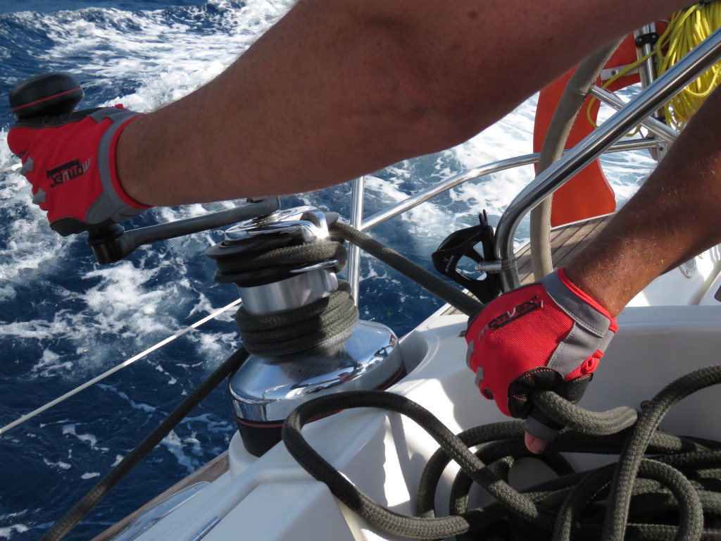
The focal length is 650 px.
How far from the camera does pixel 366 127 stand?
1.59 ft

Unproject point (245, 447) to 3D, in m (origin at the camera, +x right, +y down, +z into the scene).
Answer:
(-0.17, 0.26, 0.96)

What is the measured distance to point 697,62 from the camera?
0.83 m

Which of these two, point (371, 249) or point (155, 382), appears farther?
point (155, 382)

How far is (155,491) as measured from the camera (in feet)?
11.7

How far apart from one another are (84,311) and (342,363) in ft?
14.9

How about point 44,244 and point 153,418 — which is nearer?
point 153,418

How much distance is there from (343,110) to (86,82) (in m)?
7.80

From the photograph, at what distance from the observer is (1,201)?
5695 millimetres

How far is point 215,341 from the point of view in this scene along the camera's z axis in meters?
4.64

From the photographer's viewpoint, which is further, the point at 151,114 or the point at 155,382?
the point at 155,382

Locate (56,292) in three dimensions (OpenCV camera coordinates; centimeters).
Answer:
(-236, 17, 507)

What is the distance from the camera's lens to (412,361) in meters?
1.12

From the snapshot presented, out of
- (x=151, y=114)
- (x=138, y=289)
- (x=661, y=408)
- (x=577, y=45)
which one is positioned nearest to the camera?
(x=577, y=45)

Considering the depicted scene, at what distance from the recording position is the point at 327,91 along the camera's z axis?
475 millimetres

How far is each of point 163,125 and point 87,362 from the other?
4.37m

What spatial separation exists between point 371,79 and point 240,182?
0.49ft

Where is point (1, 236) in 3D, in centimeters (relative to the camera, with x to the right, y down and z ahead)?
(-301, -29, 546)

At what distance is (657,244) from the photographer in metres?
0.70

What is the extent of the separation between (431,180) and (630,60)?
4.42 meters

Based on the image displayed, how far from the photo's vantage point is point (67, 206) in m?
0.71

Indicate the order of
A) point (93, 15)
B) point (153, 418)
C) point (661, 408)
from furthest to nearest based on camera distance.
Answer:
point (93, 15) > point (153, 418) > point (661, 408)

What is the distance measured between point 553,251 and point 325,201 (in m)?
3.20
